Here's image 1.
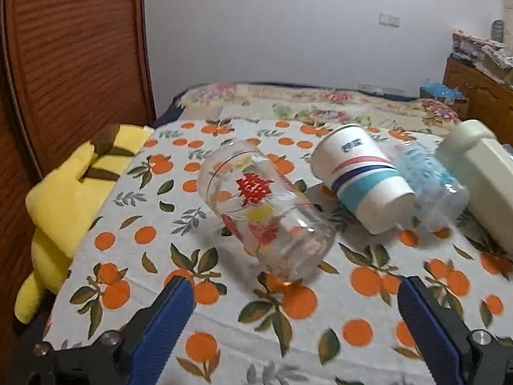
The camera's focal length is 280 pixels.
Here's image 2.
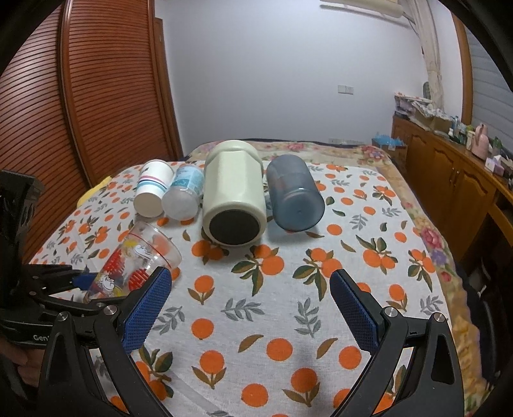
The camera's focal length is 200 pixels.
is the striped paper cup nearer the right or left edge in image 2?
Left
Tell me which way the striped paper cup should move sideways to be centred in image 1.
Left
